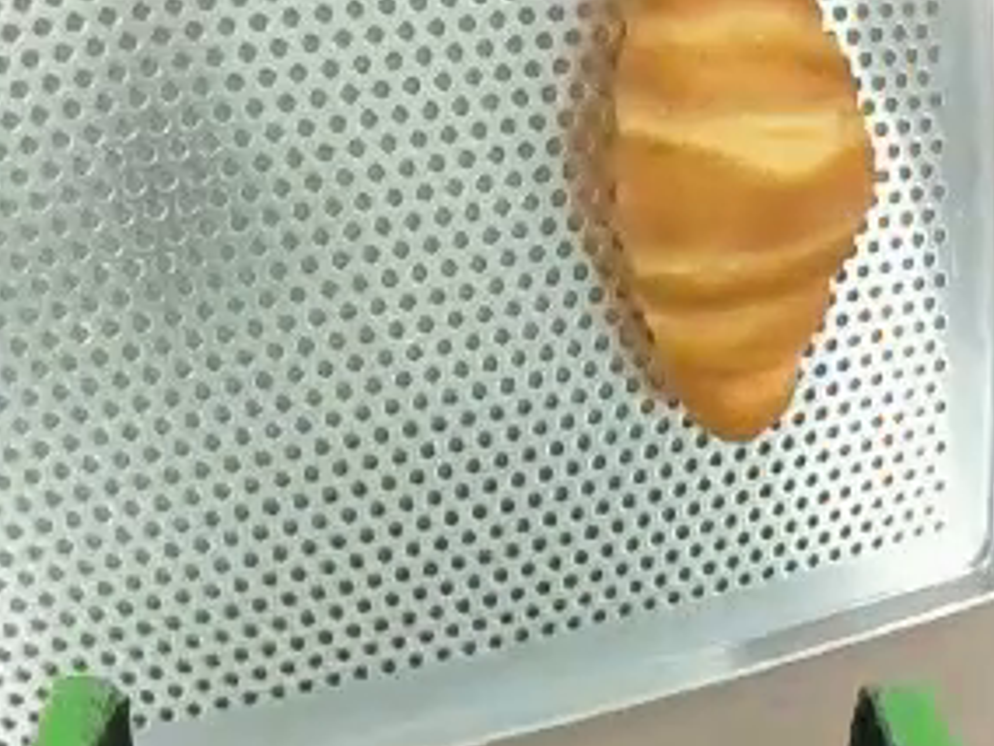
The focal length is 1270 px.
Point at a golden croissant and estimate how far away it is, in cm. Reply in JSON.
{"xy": [740, 127], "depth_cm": 29.4}
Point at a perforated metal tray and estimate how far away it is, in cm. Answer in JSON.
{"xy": [78, 50], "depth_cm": 29.4}
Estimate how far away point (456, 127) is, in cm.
32.4
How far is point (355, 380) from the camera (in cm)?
33.3
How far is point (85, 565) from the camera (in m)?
0.33
